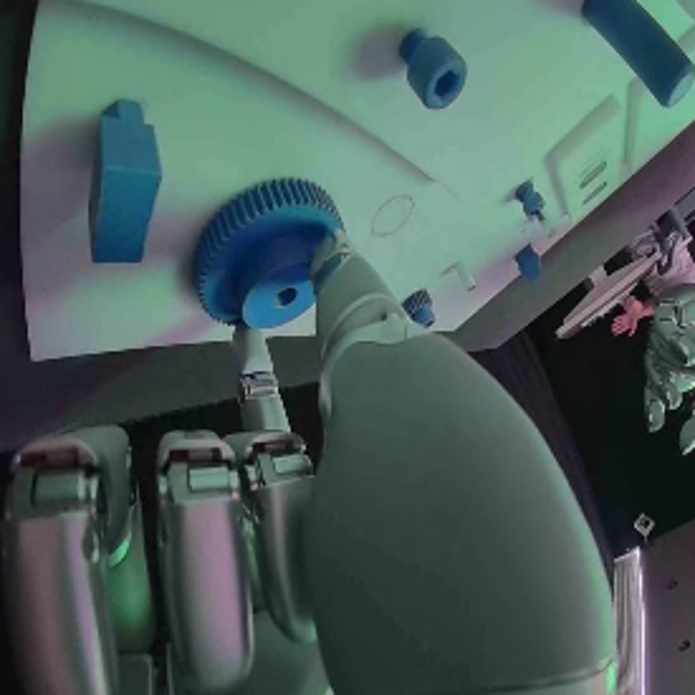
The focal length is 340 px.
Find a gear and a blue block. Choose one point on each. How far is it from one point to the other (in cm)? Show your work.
Gear: at (269, 253), depth ~ 11.1 cm
Blue block: at (127, 178), depth ~ 5.4 cm
Gap in the image plane ~ 1.8 cm
Depth gap = 11.1 - 5.4 = 5.7 cm
Straight-line distance = sqrt(gap in the image plane**2 + depth gap**2) = sqrt(1.8**2 + 5.7**2) = 6.0 cm
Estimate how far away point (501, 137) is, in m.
0.127
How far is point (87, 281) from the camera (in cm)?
9.5
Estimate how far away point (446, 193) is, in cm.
15.2
